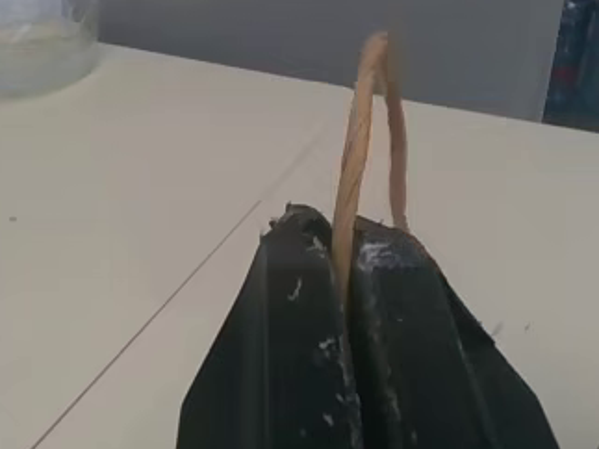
Query: Tell me the distance from the viewpoint to pixel (x=10, y=440).
(A) 629 millimeters (B) 352 millimeters
Result: (B) 352 millimeters
Query: I need to know which of pixel (x=10, y=284) and pixel (x=76, y=427) is farther from the camera.
(A) pixel (x=10, y=284) (B) pixel (x=76, y=427)
Result: (A) pixel (x=10, y=284)
Query: Camera-to-pixel (x=10, y=101) range?
(A) 360 millimeters (B) 1237 millimeters (C) 667 millimeters
Result: (C) 667 millimeters
Query: How far back from the lens is pixel (x=310, y=321)?
(A) 70 millimeters (B) 149 millimeters
Result: (A) 70 millimeters
Query: how far between pixel (x=10, y=284) and pixel (x=10, y=101)
(A) 134 millimeters (B) 282 millimeters
Result: (B) 282 millimeters
Query: Can you tell if pixel (x=12, y=223) is more than 380 millimeters away from the camera?
(A) No (B) Yes
Result: (B) Yes
